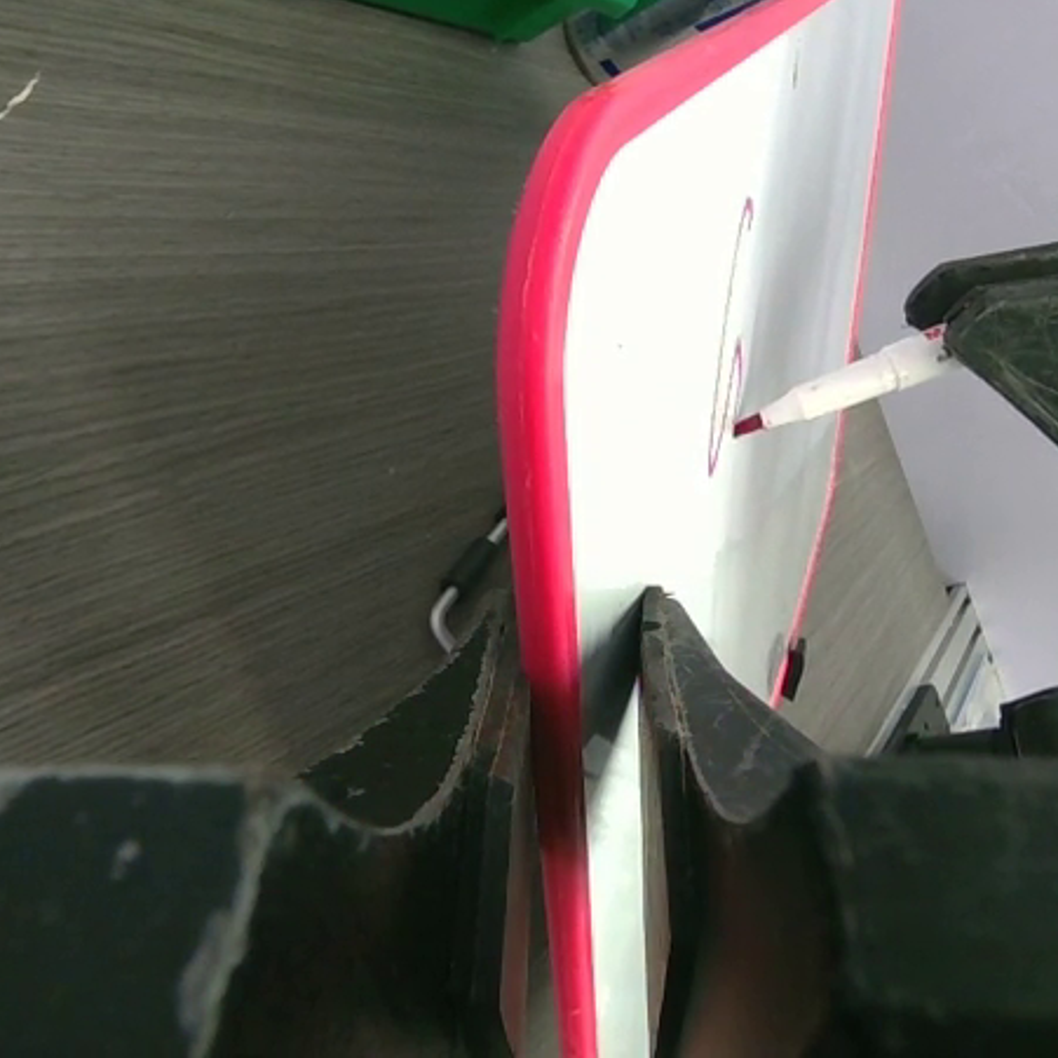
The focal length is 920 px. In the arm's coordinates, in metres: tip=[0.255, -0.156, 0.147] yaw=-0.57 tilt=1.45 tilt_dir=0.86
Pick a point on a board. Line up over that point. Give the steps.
Board: pixel (695, 167)
Going straight down, the gripper lands at: (160, 745)
Offset right in the picture: about -0.025 m (as if seen from straight overhead; perspective puts the point's pixel right of the landing spot)
Offset up in the picture: about 0.050 m
Picture right, in the arm's axes = (cos(yaw), sin(yaw)) = (cos(-0.57), sin(-0.57)) = (0.842, -0.540)
Picture up, in the arm's axes = (-sin(yaw), cos(yaw)) = (0.540, 0.842)
Move = offset right * picture right + offset up * picture up = -0.025 * (0.842, -0.540) + 0.050 * (0.540, 0.842) = (0.006, 0.056) m
Goal = tip + move = (0.255, -0.156) + (0.006, 0.056) = (0.261, -0.100) m
Distance to move = sqrt(0.006^2 + 0.056^2) = 0.056 m
Lined up before the move (within 0.02 m)? 0.056 >= 0.02, so no
